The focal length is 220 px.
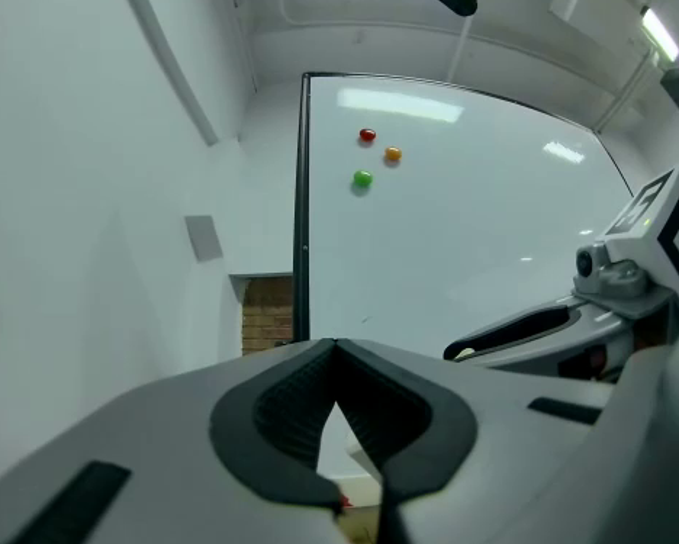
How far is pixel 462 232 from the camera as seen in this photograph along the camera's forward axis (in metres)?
0.298

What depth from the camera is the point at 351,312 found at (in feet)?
0.859

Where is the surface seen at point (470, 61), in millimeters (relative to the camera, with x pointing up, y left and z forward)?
(1781, -1190, 1211)

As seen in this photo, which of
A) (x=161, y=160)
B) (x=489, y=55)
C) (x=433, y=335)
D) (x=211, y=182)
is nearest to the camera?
(x=433, y=335)

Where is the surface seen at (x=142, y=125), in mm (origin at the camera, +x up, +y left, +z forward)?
(497, 715, 507)

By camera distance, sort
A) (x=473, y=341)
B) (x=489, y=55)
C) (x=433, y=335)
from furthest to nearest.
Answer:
(x=489, y=55), (x=433, y=335), (x=473, y=341)

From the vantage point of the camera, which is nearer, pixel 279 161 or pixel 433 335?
pixel 433 335

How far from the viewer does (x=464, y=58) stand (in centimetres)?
119.0

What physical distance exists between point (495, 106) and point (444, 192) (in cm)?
40.1

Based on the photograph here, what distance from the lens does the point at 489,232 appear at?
0.301 metres

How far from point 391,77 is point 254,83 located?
5.158 feet

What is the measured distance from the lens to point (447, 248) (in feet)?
0.953

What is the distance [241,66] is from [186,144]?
904 millimetres

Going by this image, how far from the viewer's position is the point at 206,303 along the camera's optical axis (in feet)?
2.935

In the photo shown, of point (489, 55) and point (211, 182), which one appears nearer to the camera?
point (211, 182)

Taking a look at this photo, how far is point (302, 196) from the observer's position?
0.969 ft

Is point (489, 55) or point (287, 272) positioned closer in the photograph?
point (287, 272)

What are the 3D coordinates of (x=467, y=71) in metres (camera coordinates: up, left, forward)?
(1.748, -1.196, 1.307)

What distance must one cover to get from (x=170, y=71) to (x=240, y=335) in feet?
4.180

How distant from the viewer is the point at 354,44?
1.126 meters

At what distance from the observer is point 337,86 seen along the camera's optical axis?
1.237 ft

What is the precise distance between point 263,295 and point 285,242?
29.8 centimetres

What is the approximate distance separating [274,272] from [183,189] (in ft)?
1.884
